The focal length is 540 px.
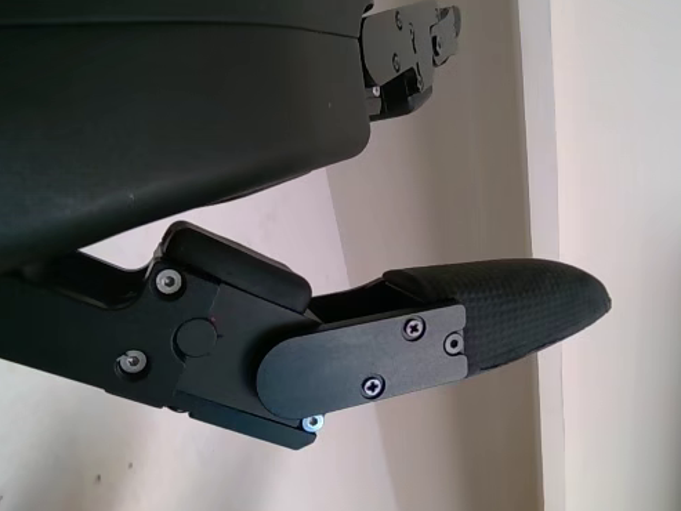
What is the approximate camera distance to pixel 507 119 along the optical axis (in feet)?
1.66

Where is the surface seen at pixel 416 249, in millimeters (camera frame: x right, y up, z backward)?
(81, 6, -586)

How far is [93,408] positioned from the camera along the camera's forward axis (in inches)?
9.92

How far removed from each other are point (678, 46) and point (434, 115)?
20.6cm

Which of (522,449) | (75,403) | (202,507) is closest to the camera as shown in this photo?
(75,403)

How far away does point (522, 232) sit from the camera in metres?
0.55

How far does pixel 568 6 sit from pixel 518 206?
179mm

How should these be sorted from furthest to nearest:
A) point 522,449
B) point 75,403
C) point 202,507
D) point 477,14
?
1. point 522,449
2. point 477,14
3. point 202,507
4. point 75,403

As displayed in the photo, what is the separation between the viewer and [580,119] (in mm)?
503

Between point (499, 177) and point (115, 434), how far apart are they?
0.41 meters

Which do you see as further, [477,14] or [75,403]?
[477,14]

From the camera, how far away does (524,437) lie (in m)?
0.65

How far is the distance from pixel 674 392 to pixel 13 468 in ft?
2.09

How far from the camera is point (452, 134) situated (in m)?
0.53

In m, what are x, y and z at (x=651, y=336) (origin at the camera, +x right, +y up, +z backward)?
(0.327, -0.085, -0.574)

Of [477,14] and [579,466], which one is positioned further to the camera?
[579,466]

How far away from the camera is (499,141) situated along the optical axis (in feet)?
1.70

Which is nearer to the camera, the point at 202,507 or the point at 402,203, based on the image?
the point at 202,507

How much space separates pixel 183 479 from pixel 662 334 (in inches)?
19.79

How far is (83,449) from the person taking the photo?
24.1 centimetres

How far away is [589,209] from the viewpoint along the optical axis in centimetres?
53.4

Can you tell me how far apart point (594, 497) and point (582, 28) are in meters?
0.56

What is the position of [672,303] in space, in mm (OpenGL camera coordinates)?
(336, -49, -555)
